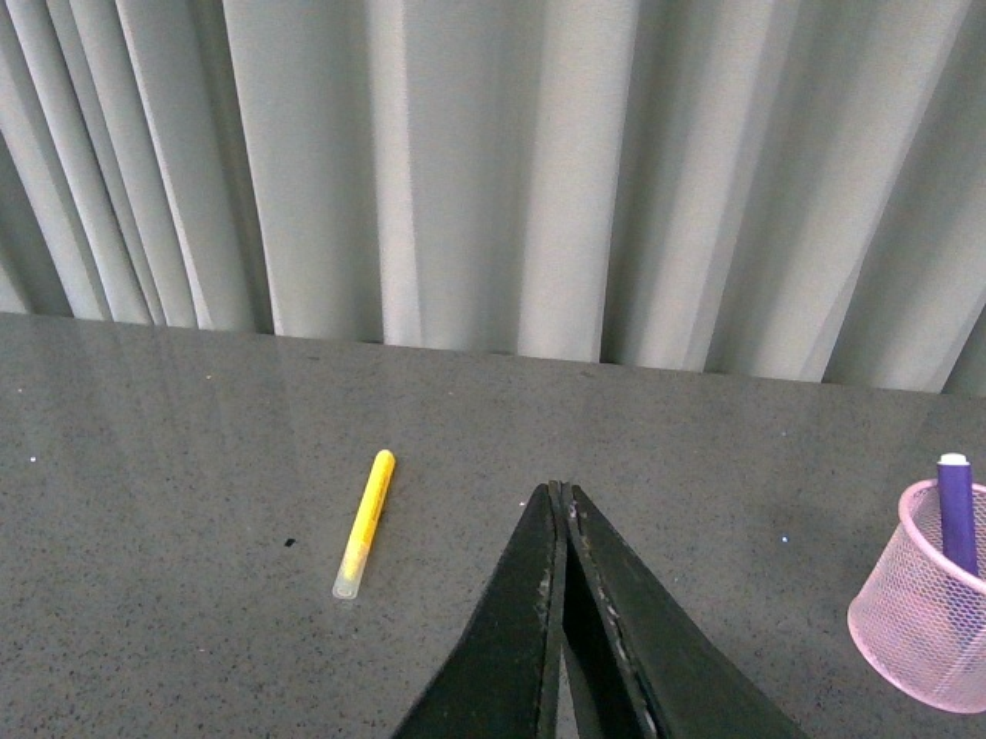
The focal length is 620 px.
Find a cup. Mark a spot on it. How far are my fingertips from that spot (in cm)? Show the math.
Where the fingertips would meet: pixel (547, 508), depth ≈ 10.2 cm
Cup: pixel (925, 616), depth ≈ 32.4 cm
Forward = object depth - fingertip depth = 32.4 - 10.2 = 22.2 cm
Right of the fingertips ≈ 22.1 cm
Down from the fingertips ≈ 10.5 cm
Distance = sqrt(forward^2 + right^2 + down^2) = sqrt(22.2^2 + 22.1^2 + 10.5^2) = 33.0 cm
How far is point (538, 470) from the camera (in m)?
0.502
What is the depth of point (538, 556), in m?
0.079
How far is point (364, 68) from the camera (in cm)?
53.8
